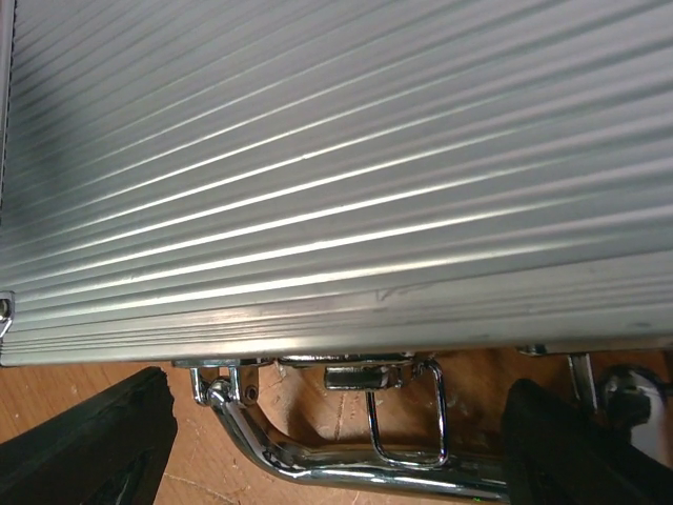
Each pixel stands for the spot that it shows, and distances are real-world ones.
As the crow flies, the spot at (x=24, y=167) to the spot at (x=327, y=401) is 10.7 cm.
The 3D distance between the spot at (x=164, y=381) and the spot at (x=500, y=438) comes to 8.2 cm.
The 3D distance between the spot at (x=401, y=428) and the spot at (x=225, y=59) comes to 10.1 cm.
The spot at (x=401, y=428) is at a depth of 11.4 cm.
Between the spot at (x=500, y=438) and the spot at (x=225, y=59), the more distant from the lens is the spot at (x=500, y=438).
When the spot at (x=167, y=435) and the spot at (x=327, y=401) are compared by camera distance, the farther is the spot at (x=327, y=401).
